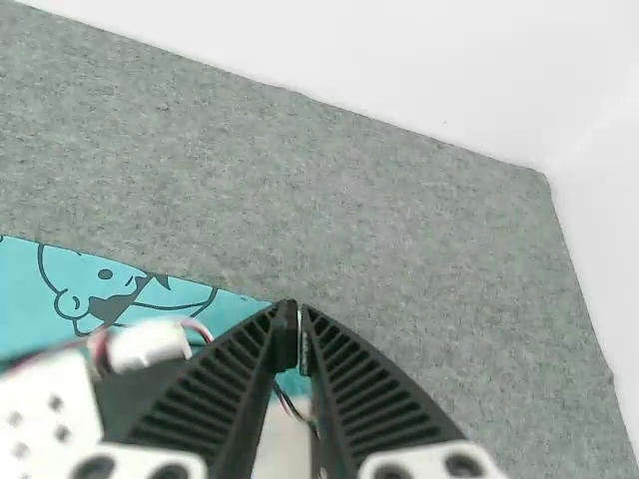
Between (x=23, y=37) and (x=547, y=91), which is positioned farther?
(x=547, y=91)

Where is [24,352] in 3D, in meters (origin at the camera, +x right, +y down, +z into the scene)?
(-0.204, 0.075, 0.300)

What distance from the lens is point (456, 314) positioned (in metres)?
0.477

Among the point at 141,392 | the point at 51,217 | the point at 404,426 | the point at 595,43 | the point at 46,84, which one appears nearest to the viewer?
the point at 404,426

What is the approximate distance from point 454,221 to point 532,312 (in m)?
0.138

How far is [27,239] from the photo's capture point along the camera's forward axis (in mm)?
350

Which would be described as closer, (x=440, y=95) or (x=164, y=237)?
(x=164, y=237)

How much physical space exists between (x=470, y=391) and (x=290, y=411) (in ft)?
0.614

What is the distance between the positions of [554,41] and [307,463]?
508 millimetres

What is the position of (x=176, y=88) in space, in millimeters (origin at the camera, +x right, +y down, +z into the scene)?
(-166, -163, 485)

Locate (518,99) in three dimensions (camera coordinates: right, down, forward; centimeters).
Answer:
(23.9, -17.9, 57.6)

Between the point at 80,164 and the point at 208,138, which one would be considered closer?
the point at 80,164

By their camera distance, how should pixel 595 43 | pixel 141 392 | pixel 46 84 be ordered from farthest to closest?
pixel 595 43 > pixel 46 84 > pixel 141 392

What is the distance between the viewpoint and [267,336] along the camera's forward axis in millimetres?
117

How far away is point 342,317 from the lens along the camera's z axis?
0.423 metres

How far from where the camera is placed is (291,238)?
1.461 feet

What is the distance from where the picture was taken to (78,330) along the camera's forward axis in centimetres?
31.8

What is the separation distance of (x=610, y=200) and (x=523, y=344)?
0.764 ft

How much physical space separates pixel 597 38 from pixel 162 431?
0.603 m

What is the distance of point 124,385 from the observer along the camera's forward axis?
0.453 ft

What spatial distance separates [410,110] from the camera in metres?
0.588

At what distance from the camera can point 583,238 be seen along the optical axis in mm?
595

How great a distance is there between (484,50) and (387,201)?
8.07 inches
